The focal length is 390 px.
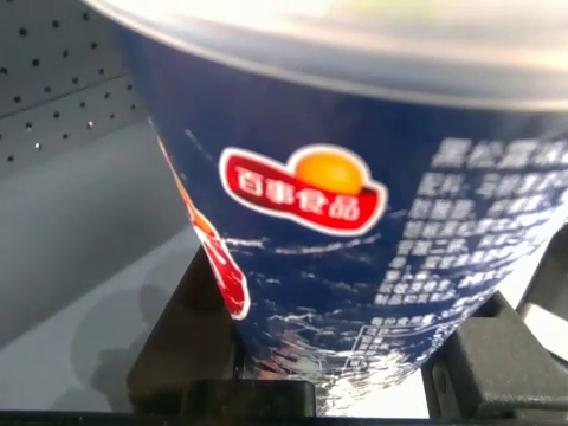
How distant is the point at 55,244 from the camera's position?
0.29 metres

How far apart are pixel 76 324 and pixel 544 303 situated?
44.1cm

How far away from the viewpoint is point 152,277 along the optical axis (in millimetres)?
285

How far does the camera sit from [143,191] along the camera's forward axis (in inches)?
13.30

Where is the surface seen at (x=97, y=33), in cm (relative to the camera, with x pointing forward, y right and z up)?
(33.7, -16.1, 15.5)

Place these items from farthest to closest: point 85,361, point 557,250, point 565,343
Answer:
1. point 557,250
2. point 565,343
3. point 85,361

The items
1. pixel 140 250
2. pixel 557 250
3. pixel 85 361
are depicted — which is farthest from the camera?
pixel 557 250

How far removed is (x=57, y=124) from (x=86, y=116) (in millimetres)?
28

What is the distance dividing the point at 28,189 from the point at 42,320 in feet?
0.42

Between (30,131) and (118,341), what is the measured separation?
20.9cm

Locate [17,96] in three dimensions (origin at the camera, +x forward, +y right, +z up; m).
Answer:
(0.322, -0.219, 0.096)

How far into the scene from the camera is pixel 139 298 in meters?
0.27

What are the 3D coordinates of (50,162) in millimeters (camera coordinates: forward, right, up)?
(351, -210, 45)

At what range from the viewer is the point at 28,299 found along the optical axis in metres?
0.26

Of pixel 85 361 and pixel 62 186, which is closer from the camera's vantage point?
pixel 85 361

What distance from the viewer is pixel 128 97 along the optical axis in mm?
392

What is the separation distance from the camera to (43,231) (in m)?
0.30

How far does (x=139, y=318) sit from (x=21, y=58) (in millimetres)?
224

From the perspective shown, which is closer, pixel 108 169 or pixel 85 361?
pixel 85 361

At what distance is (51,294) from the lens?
0.26 m

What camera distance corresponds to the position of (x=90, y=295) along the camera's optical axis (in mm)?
267

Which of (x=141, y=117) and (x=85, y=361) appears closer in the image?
(x=85, y=361)

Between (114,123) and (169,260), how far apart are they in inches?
7.19
